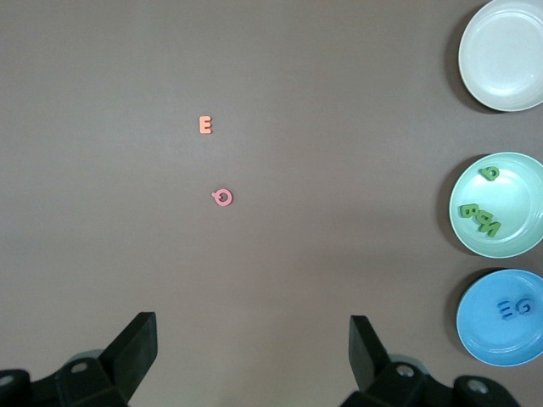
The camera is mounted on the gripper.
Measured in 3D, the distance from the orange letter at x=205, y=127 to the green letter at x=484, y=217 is 552mm.
